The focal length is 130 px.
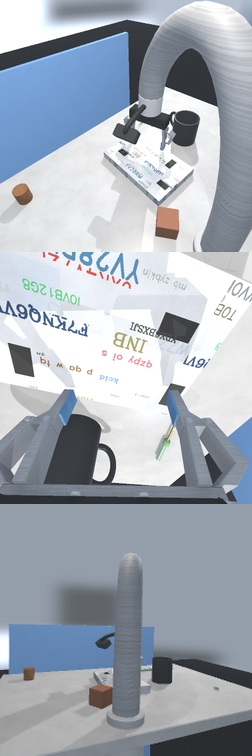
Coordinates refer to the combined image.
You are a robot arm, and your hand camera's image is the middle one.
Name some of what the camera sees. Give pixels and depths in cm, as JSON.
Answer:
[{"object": "box", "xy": [97, 321], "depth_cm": 10.8}, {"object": "screwdriver", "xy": [164, 446], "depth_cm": 24.8}, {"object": "mug", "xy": [79, 454], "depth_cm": 17.4}]

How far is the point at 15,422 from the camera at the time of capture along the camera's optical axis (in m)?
0.23

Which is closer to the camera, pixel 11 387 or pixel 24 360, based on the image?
pixel 24 360

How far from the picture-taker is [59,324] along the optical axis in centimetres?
11.0

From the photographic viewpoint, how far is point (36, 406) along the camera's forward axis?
20.8 cm

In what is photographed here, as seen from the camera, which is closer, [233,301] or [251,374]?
[233,301]

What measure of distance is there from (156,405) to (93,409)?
0.10 m

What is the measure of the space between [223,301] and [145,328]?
6.1 centimetres

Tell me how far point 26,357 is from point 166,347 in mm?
133

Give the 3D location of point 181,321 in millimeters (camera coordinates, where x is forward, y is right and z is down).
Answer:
(106, 46, -46)

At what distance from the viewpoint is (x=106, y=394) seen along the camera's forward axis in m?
0.15

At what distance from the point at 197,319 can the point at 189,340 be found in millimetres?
17

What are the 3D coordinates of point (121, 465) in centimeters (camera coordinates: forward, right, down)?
(33.1, -0.9, 22.1)

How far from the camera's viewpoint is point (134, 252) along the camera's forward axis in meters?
0.08

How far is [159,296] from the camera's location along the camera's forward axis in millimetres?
97

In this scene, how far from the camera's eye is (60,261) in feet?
0.29

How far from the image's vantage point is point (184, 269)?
0.09 m

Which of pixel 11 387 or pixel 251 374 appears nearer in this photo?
pixel 251 374
